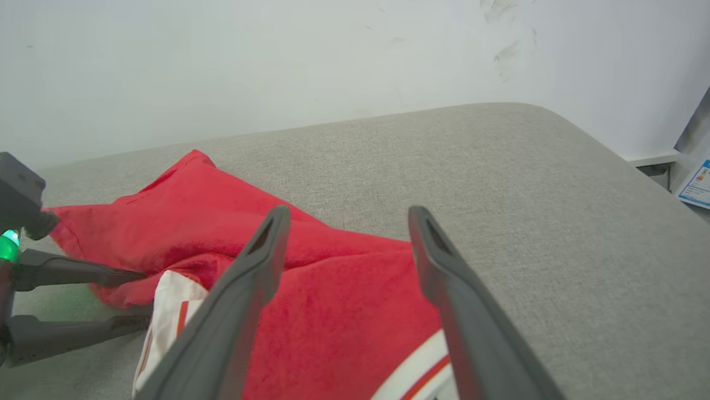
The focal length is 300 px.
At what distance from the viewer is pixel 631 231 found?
242 mm

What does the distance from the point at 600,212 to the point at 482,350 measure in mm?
273

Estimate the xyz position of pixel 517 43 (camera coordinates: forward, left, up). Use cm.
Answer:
(55.5, -30.5, 29.4)

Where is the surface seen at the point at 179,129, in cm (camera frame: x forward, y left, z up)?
(59.9, 36.5, 14.6)

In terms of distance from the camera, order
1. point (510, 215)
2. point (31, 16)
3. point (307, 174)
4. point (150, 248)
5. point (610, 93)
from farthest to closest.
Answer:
point (610, 93)
point (31, 16)
point (307, 174)
point (510, 215)
point (150, 248)

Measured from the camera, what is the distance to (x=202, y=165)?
301mm

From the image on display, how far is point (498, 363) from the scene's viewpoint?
60 millimetres

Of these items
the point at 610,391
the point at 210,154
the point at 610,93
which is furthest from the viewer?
the point at 610,93

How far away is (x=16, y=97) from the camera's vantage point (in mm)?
524

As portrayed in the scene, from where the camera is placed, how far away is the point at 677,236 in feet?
0.762

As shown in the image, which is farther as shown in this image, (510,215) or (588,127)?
(588,127)

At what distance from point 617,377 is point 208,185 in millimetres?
333

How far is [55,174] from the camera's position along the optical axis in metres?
0.418

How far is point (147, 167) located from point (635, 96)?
0.948 metres

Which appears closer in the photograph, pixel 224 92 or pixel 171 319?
pixel 171 319

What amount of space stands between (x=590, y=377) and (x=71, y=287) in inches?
15.17

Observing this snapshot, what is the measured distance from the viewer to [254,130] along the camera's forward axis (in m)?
0.614

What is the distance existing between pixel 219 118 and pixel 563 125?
0.590 meters

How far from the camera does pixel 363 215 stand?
0.276m

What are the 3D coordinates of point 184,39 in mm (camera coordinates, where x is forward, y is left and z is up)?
(498, 298, 280)

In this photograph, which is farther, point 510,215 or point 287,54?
point 287,54

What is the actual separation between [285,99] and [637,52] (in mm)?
709

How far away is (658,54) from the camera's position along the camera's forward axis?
1.910ft
